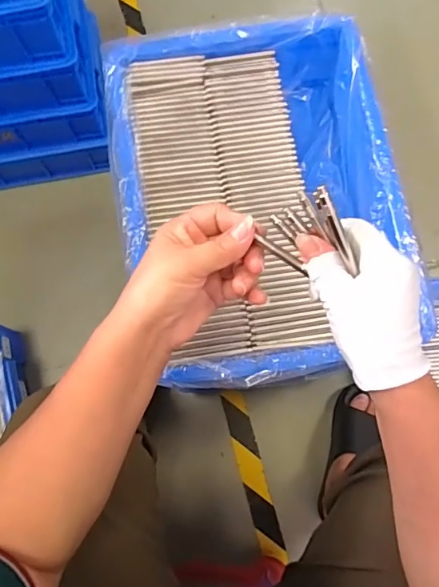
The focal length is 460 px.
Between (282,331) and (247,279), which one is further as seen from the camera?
(282,331)

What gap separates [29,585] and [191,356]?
23.4cm

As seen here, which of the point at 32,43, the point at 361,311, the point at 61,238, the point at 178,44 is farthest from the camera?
the point at 61,238

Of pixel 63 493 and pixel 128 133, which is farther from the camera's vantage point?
pixel 128 133

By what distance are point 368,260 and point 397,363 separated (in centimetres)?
7.2

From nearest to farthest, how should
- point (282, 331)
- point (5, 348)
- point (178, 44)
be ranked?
point (282, 331) → point (178, 44) → point (5, 348)

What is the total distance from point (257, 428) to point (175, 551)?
246 mm

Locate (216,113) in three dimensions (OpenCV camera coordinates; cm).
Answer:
(-0.4, -21.6, 55.8)

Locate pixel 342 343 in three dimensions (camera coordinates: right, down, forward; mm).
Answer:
(86, 35, 323)

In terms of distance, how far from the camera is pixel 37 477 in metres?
0.320

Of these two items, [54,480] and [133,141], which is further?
[133,141]

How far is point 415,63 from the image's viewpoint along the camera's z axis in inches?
39.78

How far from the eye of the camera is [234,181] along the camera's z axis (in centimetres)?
54.4

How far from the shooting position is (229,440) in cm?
84.3

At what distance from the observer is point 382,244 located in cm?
31.9

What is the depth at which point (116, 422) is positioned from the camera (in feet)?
1.125

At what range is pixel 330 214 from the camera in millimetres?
298

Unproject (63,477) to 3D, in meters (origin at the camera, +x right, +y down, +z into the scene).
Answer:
(-0.108, 0.128, 0.322)

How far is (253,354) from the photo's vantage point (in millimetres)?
483

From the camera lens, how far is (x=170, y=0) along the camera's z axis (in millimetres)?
1075

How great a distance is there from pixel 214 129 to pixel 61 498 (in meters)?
0.423

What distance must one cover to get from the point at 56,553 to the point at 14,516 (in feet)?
0.139

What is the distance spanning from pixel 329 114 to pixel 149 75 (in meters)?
0.245
